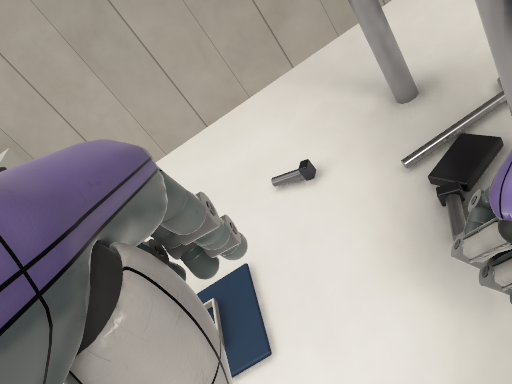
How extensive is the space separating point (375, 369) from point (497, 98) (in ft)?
0.941

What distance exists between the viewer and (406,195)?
437 mm

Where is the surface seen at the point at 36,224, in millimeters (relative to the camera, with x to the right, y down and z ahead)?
(-35, 5, 74)

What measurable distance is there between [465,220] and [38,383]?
37.4cm

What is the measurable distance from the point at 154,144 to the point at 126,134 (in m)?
0.167

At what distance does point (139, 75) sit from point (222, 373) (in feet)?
8.415

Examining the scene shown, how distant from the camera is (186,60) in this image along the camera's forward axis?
2.503 metres

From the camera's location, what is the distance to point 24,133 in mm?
2541

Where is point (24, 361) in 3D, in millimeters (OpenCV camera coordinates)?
(-31, 23, 62)

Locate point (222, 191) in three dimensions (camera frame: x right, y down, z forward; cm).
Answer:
(-4.6, -0.1, 63.2)

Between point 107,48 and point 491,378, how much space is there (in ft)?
8.054

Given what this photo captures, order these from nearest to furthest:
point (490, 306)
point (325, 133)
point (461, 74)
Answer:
point (490, 306)
point (461, 74)
point (325, 133)

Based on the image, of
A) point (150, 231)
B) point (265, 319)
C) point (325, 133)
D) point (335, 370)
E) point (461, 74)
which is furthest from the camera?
point (325, 133)

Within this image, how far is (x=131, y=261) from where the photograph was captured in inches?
3.53

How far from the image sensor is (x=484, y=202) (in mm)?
249

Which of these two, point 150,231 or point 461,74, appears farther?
point 461,74

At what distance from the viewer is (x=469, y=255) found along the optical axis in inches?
9.44

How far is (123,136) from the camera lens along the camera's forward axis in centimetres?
265.5

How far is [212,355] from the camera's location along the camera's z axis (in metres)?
0.097

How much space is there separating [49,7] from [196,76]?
0.785m

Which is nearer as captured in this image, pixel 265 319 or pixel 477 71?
pixel 265 319

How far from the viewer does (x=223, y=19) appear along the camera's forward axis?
2431mm
